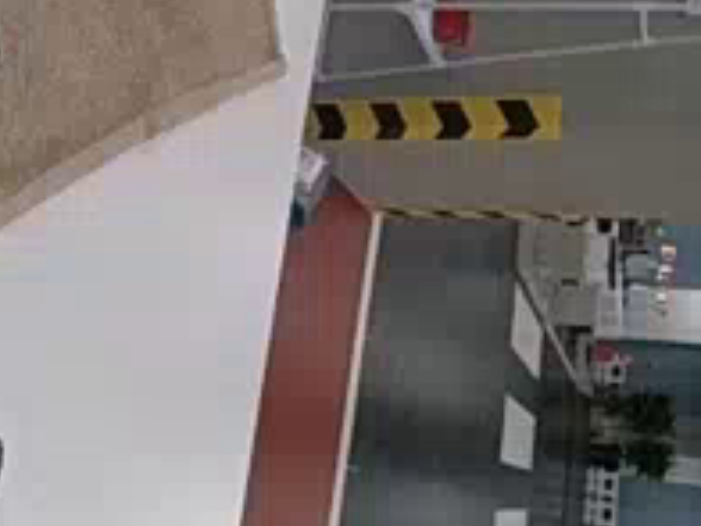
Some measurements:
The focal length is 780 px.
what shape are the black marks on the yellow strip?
chevrons, like arrows
quick q: the spot at pixel (645, 187) under 1 m from the cam? Answer yes or no.
no
Do you think the towel seen at (51, 59) or the spot at pixel (556, 345) is closer to the camera? Reply in plain English.
The towel seen at (51, 59), it seems.
How far apart, point to point, are the towel seen at (51, 59) and the spot at pixel (19, 513)? Roughly is fine. Reply in plain English.
About 0.2 m apart.
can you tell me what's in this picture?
it's a blurry, sideways view of a big indoor space, with a white surface and some brown fabric up close, and a floor, hazard markings and plants further back.
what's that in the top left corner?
a piece of brown fabric
